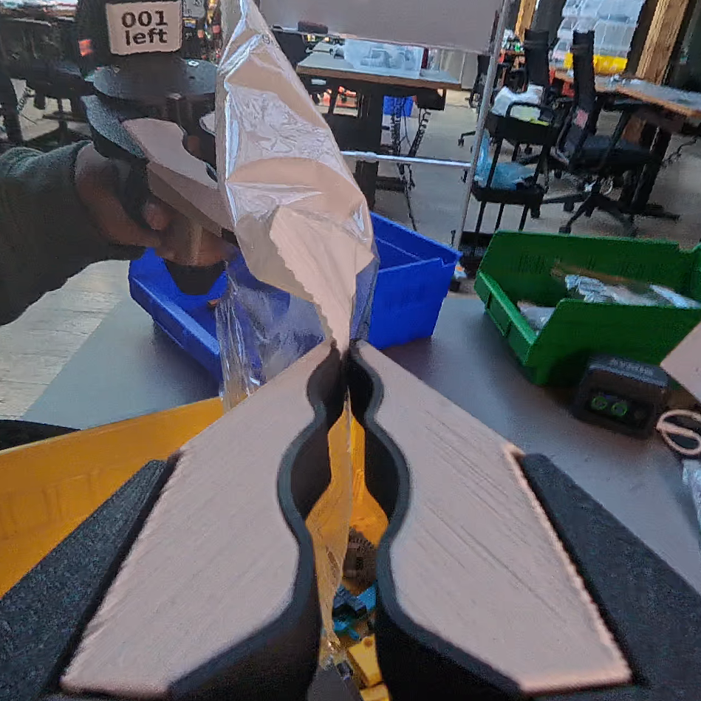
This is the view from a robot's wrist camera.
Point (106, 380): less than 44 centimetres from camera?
No
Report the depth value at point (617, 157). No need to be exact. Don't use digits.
Three hundred forty centimetres
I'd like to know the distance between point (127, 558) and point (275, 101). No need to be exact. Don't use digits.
Thirteen centimetres
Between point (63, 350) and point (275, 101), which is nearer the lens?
Point (275, 101)
